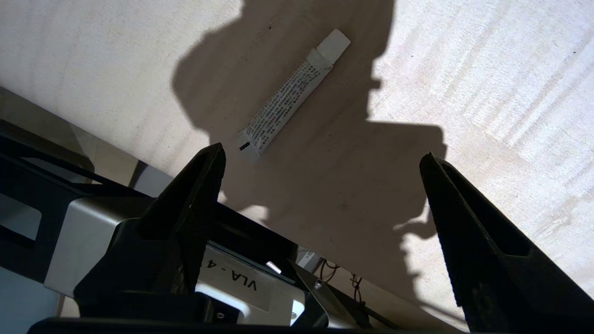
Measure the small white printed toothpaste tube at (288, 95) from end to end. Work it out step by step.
True size ≈ 7.5 cm
Edge pixels: (242, 153), (341, 32)
Apparent size = √((341 − 242)² + (153 − 32)²) = 156 px
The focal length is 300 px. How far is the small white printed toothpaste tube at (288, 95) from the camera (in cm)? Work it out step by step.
Distance = focal length × true size ÷ apparent size = 300 × 7.5 ÷ 156 = 14.4 cm
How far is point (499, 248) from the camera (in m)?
0.079
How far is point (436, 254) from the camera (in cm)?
17.9
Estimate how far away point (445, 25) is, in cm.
12.4
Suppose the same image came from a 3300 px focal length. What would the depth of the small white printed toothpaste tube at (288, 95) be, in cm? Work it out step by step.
Distance = focal length × true size ÷ apparent size = 3300 × 7.5 ÷ 156 = 158.7 cm
